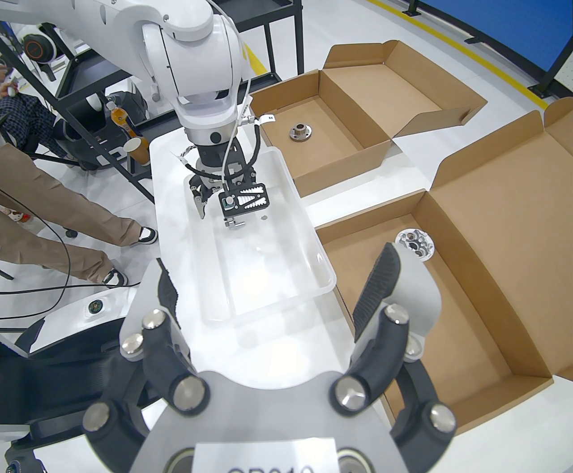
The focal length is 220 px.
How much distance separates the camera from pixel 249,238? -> 439mm
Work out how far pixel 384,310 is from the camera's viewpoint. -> 77mm
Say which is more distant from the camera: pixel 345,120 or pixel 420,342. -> pixel 345,120
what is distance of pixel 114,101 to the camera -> 1125mm
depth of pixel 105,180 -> 1512mm
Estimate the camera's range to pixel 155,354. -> 68mm
